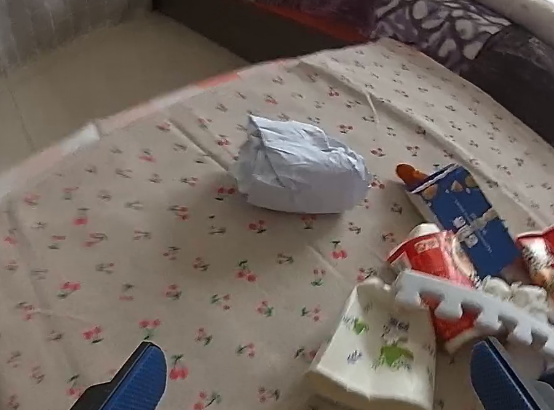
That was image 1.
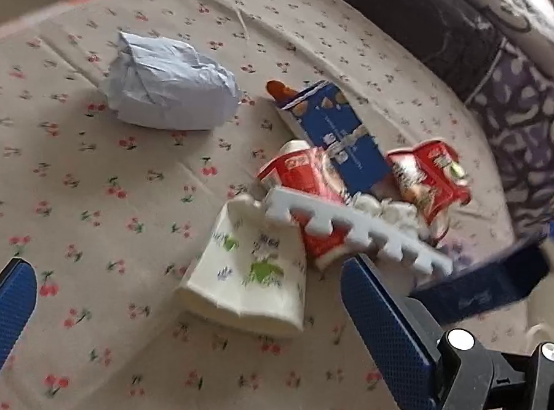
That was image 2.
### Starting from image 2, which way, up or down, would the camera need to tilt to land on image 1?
Up

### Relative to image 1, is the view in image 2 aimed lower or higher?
Lower

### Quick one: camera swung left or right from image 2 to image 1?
Left

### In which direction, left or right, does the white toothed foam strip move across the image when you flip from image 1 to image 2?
Left

